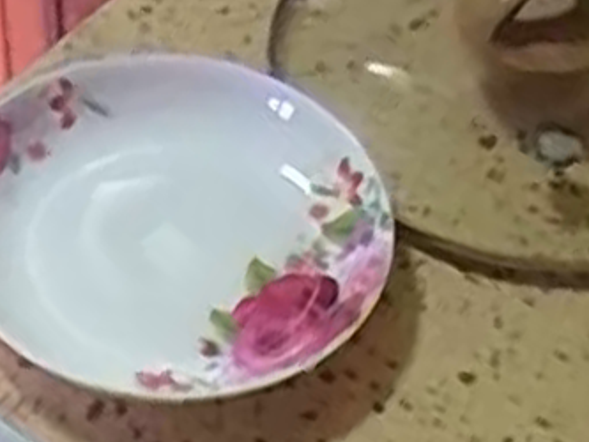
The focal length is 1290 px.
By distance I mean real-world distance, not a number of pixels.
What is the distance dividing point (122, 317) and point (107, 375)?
4.4 cm

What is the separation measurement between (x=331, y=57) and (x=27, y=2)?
2.578ft

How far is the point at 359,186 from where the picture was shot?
60.6 cm

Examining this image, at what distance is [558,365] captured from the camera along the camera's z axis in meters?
0.582

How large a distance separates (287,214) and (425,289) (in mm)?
73

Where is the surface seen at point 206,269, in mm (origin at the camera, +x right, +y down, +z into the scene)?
(-40, 22, 585)

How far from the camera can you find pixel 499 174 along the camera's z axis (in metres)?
0.662

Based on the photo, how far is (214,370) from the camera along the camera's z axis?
547 mm

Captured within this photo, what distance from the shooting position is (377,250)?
585 mm

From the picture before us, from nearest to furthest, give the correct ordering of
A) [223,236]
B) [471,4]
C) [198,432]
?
[198,432] < [223,236] < [471,4]

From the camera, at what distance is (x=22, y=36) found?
1.452 metres

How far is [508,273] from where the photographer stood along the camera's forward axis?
2.004 ft

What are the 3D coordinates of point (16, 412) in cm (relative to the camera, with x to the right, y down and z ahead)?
(-11.6, 8.0, 53.4)

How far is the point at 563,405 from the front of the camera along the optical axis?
1.863 feet

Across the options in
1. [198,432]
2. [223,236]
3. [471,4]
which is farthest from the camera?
[471,4]

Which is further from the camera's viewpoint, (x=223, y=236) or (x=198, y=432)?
(x=223, y=236)

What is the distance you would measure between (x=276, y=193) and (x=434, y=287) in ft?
0.281

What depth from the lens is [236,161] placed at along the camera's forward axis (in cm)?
62.2

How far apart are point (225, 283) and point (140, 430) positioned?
0.263 ft

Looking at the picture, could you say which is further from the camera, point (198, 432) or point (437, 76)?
point (437, 76)

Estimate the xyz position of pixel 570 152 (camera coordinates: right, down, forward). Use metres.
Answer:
(0.132, -0.033, 0.626)

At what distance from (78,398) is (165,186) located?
0.122 m

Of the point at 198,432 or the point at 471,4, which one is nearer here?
the point at 198,432
